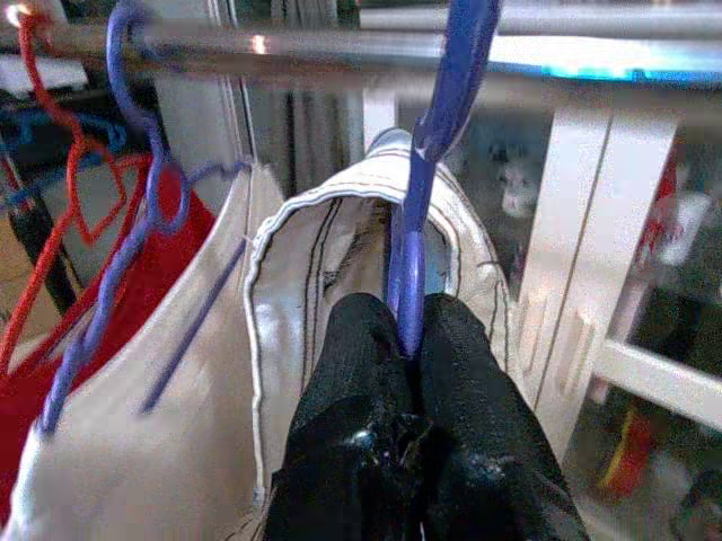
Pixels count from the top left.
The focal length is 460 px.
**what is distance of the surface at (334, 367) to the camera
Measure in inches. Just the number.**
2.8

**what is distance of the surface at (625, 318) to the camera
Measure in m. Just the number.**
0.615

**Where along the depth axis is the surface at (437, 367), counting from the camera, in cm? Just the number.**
7.1

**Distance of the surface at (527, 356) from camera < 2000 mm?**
Yes.

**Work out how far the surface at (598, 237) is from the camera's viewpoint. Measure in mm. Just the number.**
570

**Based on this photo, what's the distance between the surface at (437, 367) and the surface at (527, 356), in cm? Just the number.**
69.6

